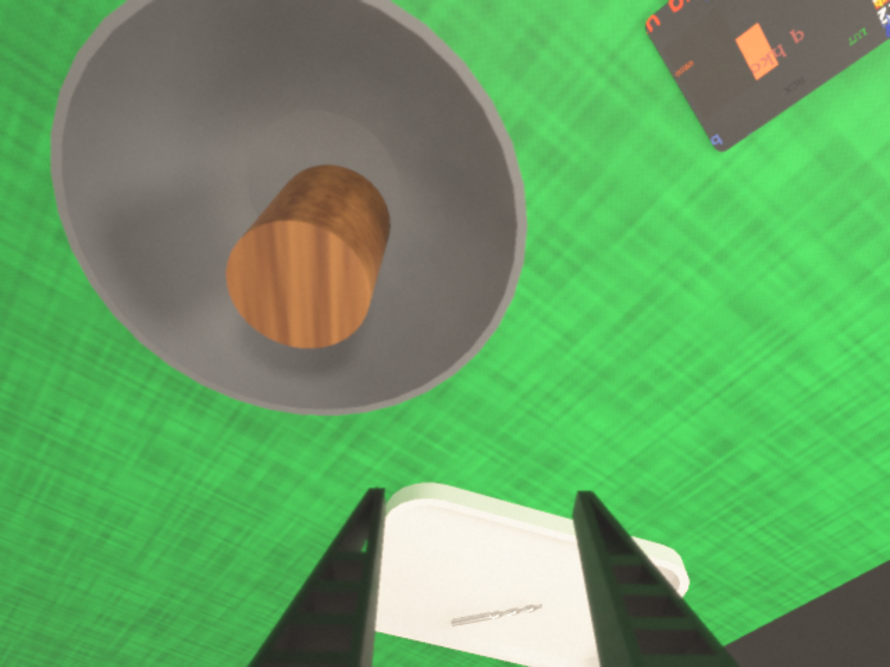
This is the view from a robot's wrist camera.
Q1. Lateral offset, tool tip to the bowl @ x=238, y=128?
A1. 80mm left.

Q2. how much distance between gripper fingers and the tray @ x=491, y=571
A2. 229mm.

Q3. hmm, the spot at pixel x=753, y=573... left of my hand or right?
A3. Right.

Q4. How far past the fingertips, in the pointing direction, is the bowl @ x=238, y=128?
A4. 120mm.

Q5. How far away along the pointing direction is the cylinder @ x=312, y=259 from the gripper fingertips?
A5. 65mm.

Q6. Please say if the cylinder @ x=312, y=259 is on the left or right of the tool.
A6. Left.

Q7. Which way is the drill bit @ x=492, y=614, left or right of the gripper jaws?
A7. Right.

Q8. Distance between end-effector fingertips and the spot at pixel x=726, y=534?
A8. 248mm.

